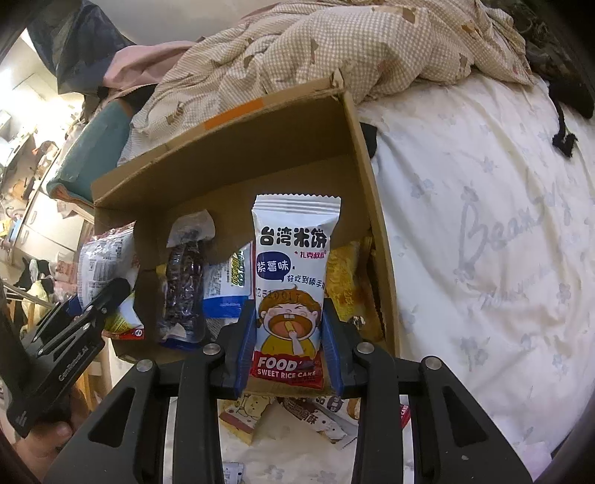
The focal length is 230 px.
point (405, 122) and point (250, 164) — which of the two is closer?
point (250, 164)

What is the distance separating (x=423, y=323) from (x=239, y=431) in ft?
0.712

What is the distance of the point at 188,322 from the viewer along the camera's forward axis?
196 millimetres

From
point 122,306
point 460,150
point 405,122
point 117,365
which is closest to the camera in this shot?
point 122,306

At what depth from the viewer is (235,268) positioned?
0.590 ft

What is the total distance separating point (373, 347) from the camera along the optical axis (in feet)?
0.241

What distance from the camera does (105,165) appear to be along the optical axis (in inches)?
18.51

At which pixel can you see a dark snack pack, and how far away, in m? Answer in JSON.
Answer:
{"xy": [184, 286], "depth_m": 0.214}

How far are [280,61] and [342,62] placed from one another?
113mm

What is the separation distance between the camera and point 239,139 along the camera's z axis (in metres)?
0.154

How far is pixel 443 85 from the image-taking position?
9.90 inches

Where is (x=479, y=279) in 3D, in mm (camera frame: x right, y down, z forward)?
(180, 30, 158)

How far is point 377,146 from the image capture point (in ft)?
0.835

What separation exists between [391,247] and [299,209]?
0.145 m

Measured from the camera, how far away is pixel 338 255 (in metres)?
0.182

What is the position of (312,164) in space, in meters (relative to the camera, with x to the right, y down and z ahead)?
(0.025, -0.083, 0.218)

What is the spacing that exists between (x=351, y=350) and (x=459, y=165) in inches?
10.05

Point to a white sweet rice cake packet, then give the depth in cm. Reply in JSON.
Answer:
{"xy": [292, 279], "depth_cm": 9.9}

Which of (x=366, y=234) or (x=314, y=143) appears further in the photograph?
(x=366, y=234)

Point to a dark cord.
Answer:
[561, 134]
